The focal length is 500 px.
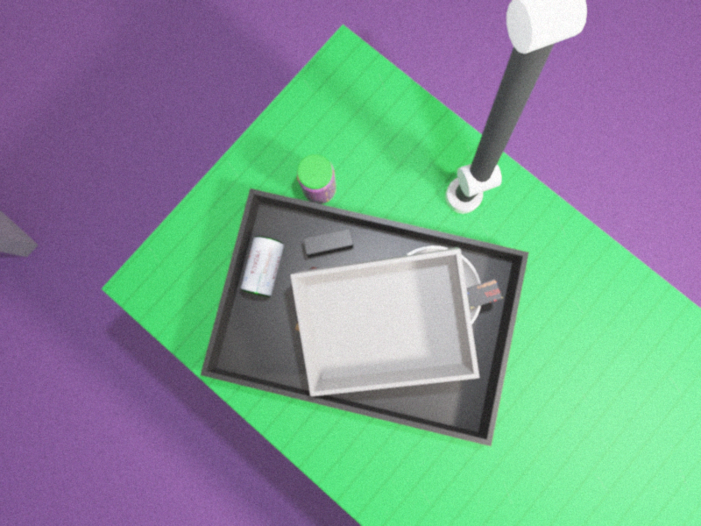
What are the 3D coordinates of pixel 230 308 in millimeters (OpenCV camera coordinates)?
(-261, 98, 1077)

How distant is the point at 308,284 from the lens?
101.8 centimetres

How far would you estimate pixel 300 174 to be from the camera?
1.000 meters

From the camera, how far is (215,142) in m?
1.941

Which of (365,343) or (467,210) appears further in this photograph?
(467,210)

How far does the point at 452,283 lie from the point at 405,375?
20.1 centimetres

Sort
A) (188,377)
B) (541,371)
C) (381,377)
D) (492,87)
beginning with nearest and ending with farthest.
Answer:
(381,377), (541,371), (188,377), (492,87)

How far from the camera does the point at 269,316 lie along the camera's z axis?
3.586ft

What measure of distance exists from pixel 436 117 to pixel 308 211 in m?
0.371

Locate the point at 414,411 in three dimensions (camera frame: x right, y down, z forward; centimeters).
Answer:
(13.8, 31.8, 106.5)

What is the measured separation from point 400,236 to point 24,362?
1.568 meters

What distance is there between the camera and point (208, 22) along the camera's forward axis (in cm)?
200.3

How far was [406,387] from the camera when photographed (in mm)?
1071

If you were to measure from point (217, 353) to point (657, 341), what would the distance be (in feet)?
3.116

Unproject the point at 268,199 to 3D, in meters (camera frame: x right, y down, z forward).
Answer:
(-0.176, -0.137, 1.071)

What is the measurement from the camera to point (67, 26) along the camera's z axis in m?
2.008

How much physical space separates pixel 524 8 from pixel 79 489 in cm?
202.4

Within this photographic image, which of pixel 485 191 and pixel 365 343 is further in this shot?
pixel 485 191

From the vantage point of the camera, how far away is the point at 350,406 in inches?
39.37

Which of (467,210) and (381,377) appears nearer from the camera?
(381,377)

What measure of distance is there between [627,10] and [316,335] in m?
1.913

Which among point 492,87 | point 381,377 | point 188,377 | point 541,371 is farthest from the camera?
point 492,87

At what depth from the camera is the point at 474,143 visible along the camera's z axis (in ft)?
3.737
